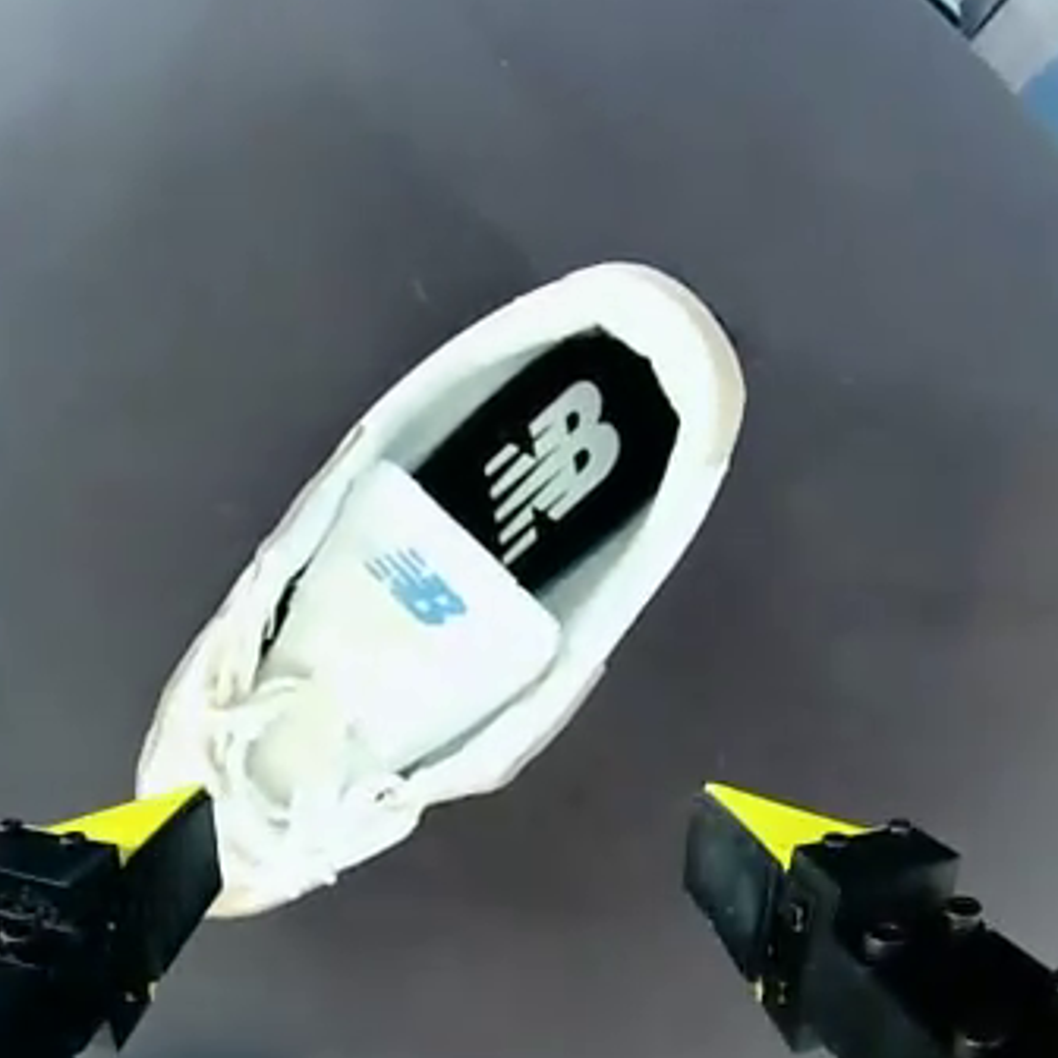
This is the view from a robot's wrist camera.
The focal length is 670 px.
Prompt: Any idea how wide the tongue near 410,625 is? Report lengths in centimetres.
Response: 5.6 centimetres

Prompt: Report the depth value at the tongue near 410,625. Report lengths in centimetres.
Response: 16.4 centimetres

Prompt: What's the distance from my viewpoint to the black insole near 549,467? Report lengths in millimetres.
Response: 208 millimetres

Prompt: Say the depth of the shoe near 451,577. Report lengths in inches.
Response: 6.4 inches

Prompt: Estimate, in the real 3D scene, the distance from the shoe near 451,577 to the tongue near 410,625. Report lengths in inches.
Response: 0.6 inches

